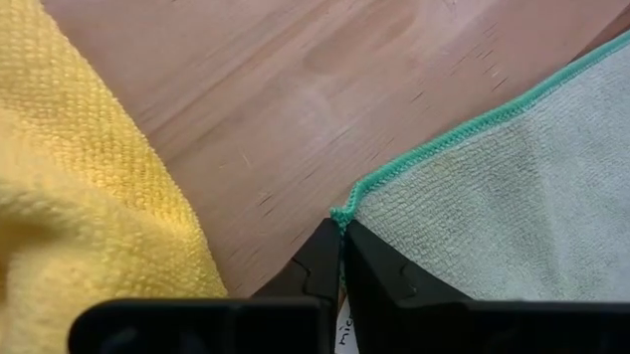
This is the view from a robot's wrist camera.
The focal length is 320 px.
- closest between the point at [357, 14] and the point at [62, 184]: the point at [62, 184]
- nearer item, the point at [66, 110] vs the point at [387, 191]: the point at [66, 110]
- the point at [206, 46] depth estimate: 88 mm
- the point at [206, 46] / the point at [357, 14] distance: 48 mm
